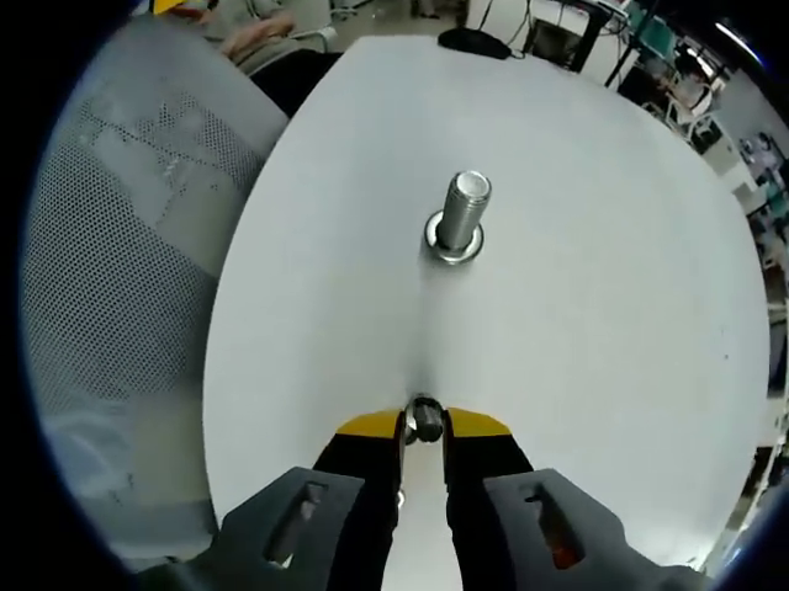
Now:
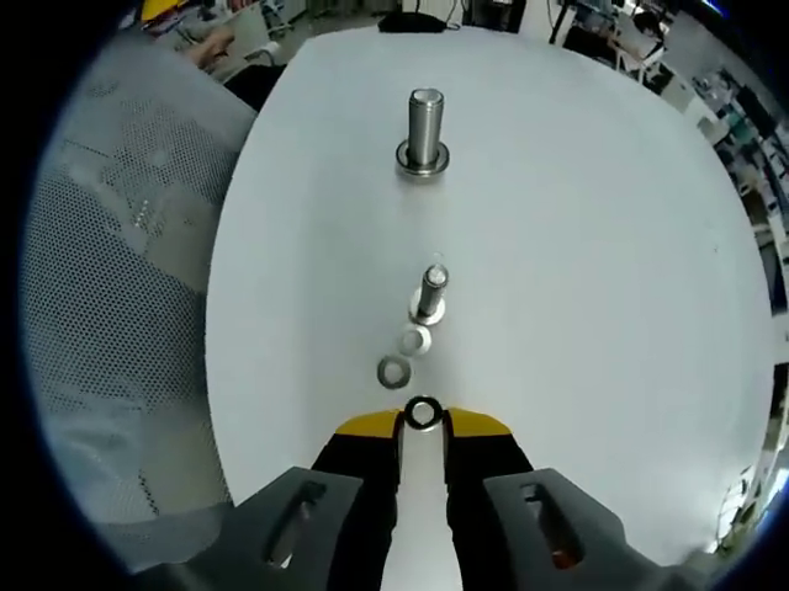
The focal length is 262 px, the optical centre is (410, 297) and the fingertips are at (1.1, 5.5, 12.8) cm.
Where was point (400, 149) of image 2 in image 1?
[430, 222]
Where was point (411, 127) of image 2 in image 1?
[446, 211]
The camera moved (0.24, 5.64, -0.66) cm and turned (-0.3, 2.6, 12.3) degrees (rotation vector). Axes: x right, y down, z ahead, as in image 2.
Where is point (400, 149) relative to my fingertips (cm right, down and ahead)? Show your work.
In image 1: (430, 222)
Lens distortion: too large to triangulate
Depth by eye ≈ 16.6 cm
Right of the camera ≈ -0.7 cm
Down from the camera ≈ -10.6 cm
Offset = (right, down, depth) - fingertips = (-0.7, -10.6, 16.6) - (1.1, 5.5, 12.8) = (-1.8, -16.1, 3.8) cm
Between the fingers? no
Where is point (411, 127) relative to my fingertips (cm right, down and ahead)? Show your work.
In image 1: (446, 211)
Lens distortion: too large to triangulate
Depth by eye ≈ 13.4 cm
Right of the camera ≈ 0.0 cm
Down from the camera ≈ -10.3 cm
Offset = (right, down, depth) - fingertips = (0.0, -10.3, 13.4) - (1.1, 5.5, 12.8) = (-1.1, -15.8, 0.6) cm
Between the fingers? no
